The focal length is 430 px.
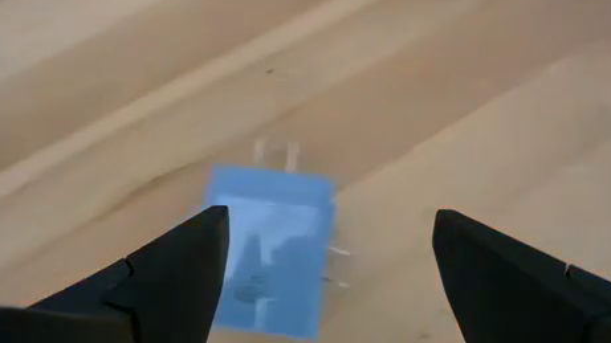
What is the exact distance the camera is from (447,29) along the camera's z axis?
9.34 inches

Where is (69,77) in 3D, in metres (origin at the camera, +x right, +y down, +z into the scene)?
(-0.125, -0.050, 0.219)

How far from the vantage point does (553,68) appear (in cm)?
23.4

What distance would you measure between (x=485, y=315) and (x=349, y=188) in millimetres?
130

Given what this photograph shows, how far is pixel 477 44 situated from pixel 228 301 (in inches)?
7.42

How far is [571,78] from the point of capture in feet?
0.766

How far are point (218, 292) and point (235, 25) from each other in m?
0.173

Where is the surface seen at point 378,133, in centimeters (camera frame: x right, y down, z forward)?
(3.7, -2.0, 22.0)

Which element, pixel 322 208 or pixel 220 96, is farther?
pixel 220 96

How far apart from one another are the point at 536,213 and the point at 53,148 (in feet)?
0.792

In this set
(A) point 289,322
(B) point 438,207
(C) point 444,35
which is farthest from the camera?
(C) point 444,35

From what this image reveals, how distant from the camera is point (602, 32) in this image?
0.792ft

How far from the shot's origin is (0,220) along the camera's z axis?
20.0 cm

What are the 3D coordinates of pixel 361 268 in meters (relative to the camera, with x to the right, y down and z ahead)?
(0.026, 0.045, 0.204)

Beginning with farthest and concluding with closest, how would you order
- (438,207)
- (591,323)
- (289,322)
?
(438,207) → (289,322) → (591,323)

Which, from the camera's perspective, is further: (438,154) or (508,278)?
(438,154)

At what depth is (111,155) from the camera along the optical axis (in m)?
0.211

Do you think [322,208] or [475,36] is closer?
[322,208]

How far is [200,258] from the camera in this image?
0.274ft

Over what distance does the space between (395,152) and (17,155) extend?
0.190m

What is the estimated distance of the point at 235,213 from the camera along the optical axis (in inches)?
6.04

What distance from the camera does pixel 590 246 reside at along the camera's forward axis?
0.695ft

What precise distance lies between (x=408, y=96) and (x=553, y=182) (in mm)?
83
